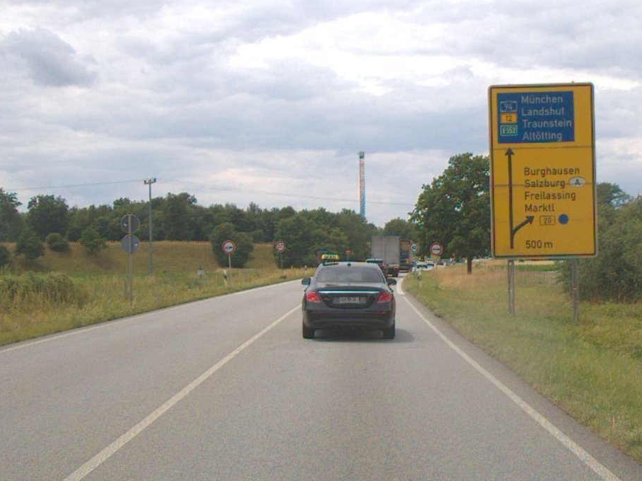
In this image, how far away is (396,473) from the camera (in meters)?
8.27

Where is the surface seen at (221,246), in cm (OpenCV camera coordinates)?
(-582, 34, 6696)

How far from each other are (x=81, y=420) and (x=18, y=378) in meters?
4.32

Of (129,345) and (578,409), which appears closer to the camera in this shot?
(578,409)

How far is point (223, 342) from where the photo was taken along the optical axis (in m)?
21.7

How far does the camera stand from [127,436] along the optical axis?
1000 centimetres

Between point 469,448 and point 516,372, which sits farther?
point 516,372

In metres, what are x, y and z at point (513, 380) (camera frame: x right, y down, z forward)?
(2.51, 1.74, 14.65)

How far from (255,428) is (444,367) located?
640cm

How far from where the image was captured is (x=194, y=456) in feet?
29.3

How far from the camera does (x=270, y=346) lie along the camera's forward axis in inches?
810

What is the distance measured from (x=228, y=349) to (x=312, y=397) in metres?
7.04

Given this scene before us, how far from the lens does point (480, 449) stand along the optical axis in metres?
9.32

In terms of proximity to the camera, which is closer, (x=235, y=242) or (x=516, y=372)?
(x=516, y=372)

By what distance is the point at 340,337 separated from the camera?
2285 cm

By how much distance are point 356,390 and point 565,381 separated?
252 cm

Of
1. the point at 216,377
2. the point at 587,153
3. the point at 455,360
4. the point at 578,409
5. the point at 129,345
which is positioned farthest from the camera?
the point at 587,153

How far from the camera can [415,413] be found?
452 inches

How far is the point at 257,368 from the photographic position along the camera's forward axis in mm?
16209

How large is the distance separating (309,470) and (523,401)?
473 centimetres

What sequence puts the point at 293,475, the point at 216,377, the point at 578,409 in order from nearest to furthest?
the point at 293,475 < the point at 578,409 < the point at 216,377

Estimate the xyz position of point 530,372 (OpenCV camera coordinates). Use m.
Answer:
(2.78, 1.66, 14.83)

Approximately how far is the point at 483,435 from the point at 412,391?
3375mm
